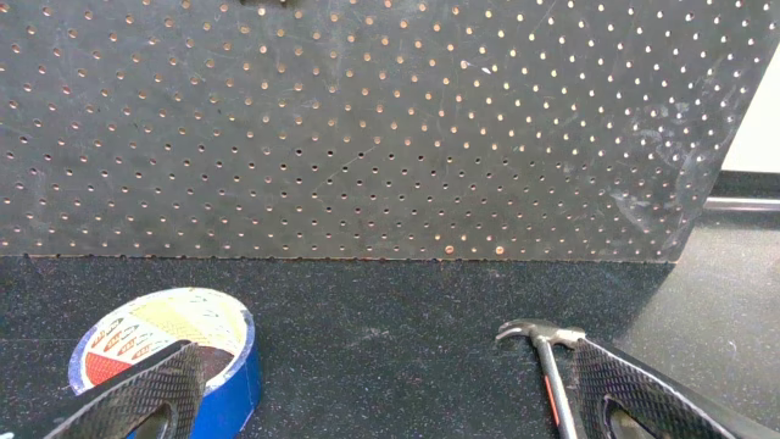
To push the tape roll at pixel (196, 315) away from the hammer at pixel (545, 334), should I put my hand on the left or right side of the tape roll at pixel (196, 315), as seen from the camera?
(a) left
(b) right
Answer: b
Suppose a camera move to centre the hammer at pixel (545, 334) is too large. Which side of centre will the hammer at pixel (545, 334) end up on, right or left?
(a) left
(b) right
Answer: a
A puck slides from the tape roll at pixel (196, 315) horizontally toward the right border of the image. Will it go over the image's central vertical line?
(a) no
(b) yes
Answer: b
